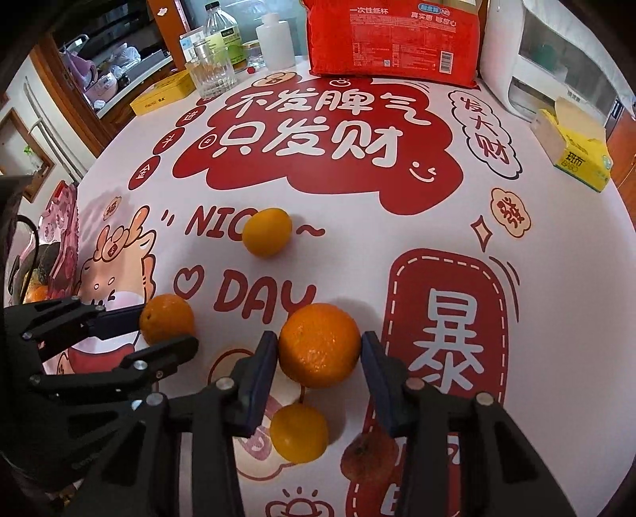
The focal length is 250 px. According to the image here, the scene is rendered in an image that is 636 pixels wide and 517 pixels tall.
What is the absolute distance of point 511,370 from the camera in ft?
0.391

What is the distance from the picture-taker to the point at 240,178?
0.693 ft

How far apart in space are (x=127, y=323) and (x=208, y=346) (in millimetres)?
62

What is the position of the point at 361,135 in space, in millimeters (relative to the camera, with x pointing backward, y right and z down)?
(-219, 44, -142)

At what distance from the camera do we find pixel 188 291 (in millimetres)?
169

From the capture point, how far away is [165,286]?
17.3 centimetres

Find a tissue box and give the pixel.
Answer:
(576, 151)

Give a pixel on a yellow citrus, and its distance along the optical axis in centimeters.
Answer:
[267, 232], 15.2 centimeters

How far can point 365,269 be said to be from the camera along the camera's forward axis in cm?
16.1

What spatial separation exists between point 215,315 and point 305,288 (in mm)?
67

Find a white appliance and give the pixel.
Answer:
[528,59]

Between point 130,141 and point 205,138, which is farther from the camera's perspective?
point 130,141

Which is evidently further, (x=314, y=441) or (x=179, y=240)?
(x=179, y=240)

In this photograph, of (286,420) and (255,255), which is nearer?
(286,420)

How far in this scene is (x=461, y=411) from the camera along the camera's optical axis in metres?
0.063

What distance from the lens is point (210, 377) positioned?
0.142 m

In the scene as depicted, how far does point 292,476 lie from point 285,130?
31.3cm

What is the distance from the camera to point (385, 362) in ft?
0.300

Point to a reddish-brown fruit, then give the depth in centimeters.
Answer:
(367, 457), 9.5 centimeters

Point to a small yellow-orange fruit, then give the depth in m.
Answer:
[298, 431], 0.102 m

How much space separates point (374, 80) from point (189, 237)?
1.132ft

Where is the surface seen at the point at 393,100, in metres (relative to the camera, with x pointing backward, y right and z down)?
(-0.250, 0.098, -0.228)

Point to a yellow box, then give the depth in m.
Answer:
[165, 92], 0.332 m
